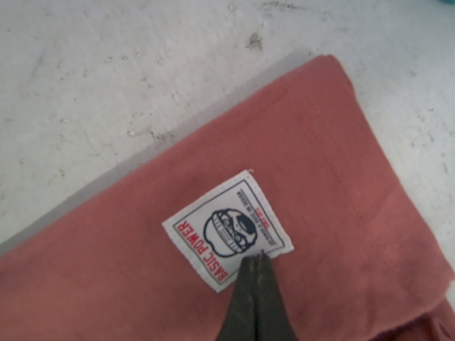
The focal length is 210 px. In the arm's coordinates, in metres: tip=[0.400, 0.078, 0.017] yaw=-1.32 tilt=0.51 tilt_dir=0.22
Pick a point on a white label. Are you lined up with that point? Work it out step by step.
White label: pixel (227, 230)
Where the gripper would land: (254, 265)
Gap right in the image ≈ -0.011 m
Gap up in the image ≈ 0.018 m
Image right, in the arm's axes = (cos(yaw), sin(yaw)) = (cos(-1.32), sin(-1.32)) = (0.248, -0.969)
Image up, in the arm's axes = (-sin(yaw), cos(yaw)) = (0.969, 0.248)
Move = gap right · image right + gap up · image up = -0.011 · (0.248, -0.969) + 0.018 · (0.969, 0.248) = (0.015, 0.015) m
Target = tip + move = (0.400, 0.078) + (0.015, 0.015) = (0.415, 0.093) m
Distance to move = √(0.015² + 0.015²) = 0.021 m
Lined up (within 0.02 m)? 0.021 ≥ 0.02, so no
